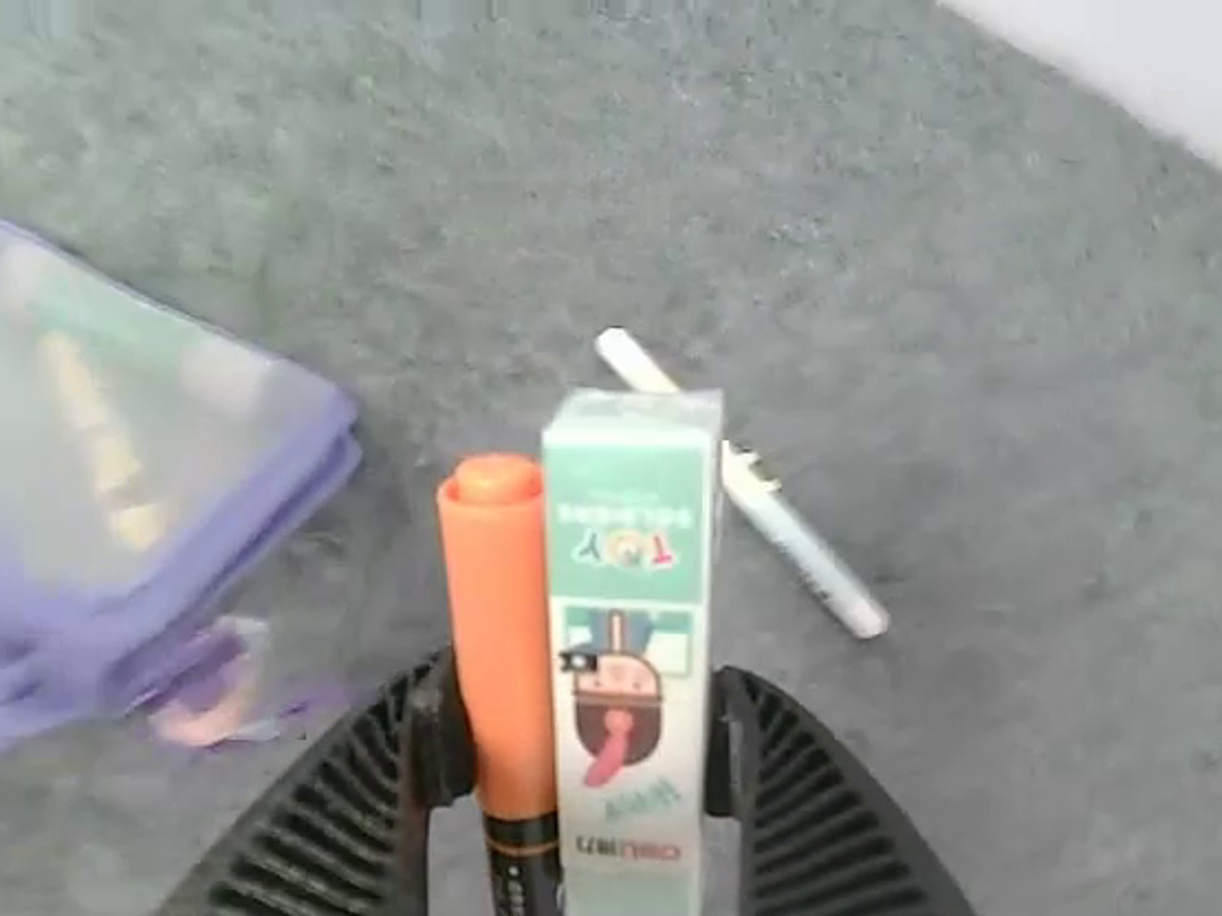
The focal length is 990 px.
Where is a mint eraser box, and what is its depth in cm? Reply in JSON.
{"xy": [630, 456], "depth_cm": 10.1}
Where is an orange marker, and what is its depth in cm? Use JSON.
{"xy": [494, 496], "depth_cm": 10.9}
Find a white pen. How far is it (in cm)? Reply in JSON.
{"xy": [751, 485], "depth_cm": 34.9}
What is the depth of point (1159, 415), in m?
0.408
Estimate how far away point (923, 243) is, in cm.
39.9
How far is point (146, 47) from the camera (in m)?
0.339
